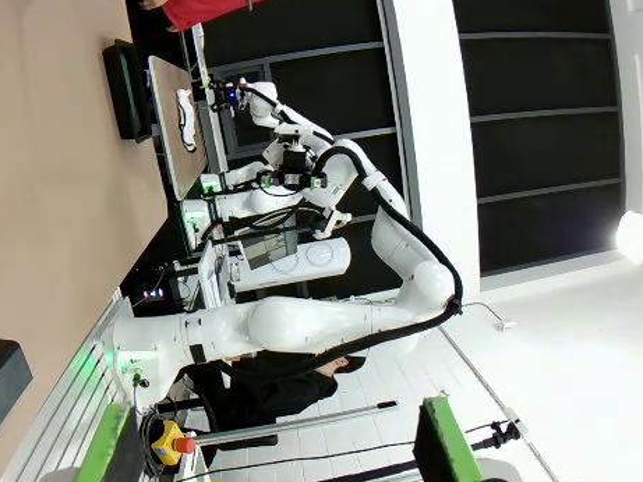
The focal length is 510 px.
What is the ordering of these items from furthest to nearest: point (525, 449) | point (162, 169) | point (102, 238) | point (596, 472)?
point (525, 449)
point (596, 472)
point (162, 169)
point (102, 238)

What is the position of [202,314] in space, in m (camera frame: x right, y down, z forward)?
(-0.243, 0.150, 1.012)

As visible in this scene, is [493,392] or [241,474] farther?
[493,392]

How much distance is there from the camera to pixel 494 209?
528.7 cm

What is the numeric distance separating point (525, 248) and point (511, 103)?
1642mm

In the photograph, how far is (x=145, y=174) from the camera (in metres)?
0.944

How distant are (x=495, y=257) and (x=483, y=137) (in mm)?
1347

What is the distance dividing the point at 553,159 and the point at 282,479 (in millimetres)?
4320

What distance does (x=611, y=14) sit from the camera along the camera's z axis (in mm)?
4812

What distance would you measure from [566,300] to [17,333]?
5434mm

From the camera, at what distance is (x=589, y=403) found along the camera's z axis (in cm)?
347.5

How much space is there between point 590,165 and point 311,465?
4.508m

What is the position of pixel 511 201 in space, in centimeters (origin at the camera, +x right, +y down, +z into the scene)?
(208.2, -44.9, 528.4)

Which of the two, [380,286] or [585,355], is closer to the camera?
[585,355]

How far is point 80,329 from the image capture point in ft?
1.636

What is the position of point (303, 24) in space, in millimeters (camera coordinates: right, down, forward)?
(-146, -2078, 4546)

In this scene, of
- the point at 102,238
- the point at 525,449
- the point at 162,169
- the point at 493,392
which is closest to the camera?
the point at 102,238

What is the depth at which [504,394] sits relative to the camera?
3.823 meters

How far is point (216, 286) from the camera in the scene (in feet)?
7.957

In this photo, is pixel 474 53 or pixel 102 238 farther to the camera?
pixel 474 53

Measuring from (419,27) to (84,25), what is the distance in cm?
428.7

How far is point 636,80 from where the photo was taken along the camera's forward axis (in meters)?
4.767

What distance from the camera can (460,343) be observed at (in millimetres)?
4606
